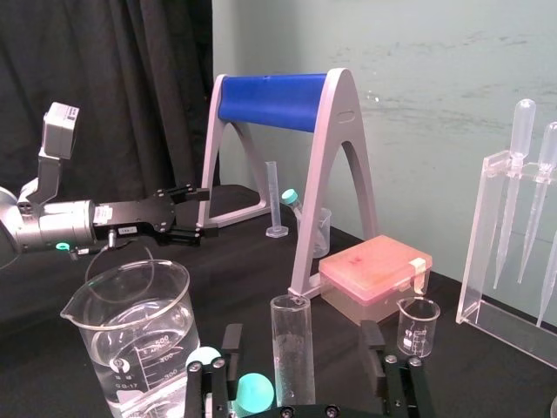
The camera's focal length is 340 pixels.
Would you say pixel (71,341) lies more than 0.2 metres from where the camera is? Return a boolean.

True

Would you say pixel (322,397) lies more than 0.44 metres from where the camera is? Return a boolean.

False

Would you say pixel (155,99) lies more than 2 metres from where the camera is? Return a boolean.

False

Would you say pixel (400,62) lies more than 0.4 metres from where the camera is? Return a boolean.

True

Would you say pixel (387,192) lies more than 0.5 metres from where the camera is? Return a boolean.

True

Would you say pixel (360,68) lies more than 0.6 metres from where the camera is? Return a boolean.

True

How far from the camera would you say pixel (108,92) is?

Estimated at 1.043 metres.

